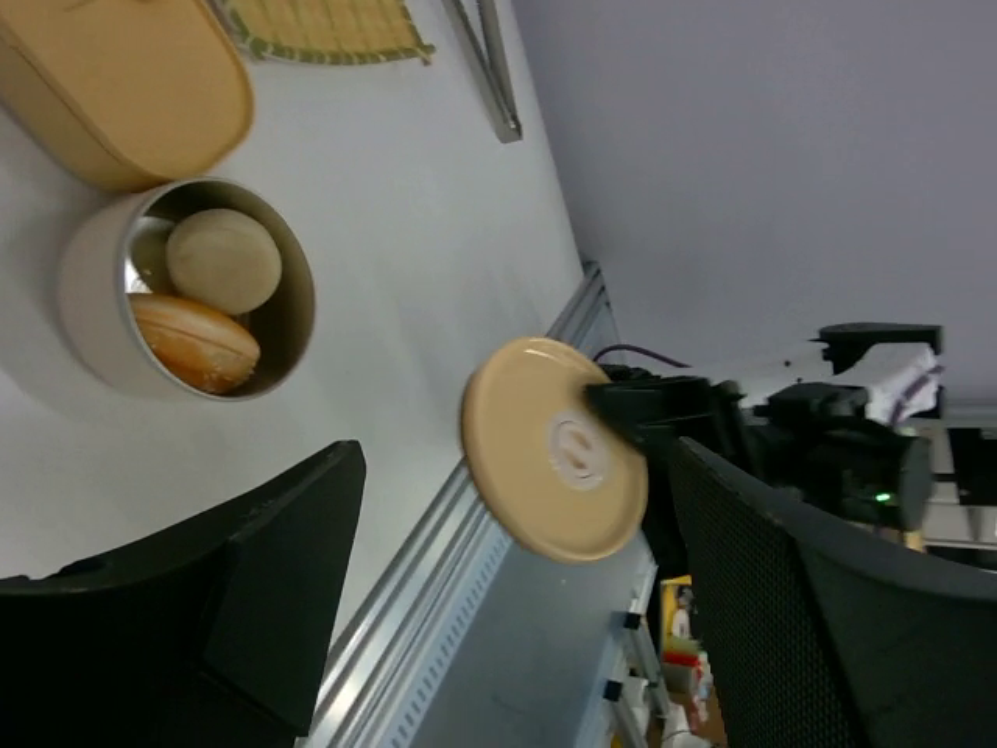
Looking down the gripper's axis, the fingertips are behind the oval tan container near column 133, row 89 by twenty-one centimetres.
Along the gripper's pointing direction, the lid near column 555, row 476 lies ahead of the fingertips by seven centimetres.
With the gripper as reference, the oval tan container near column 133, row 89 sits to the left.
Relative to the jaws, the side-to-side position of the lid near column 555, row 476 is two centimetres right.
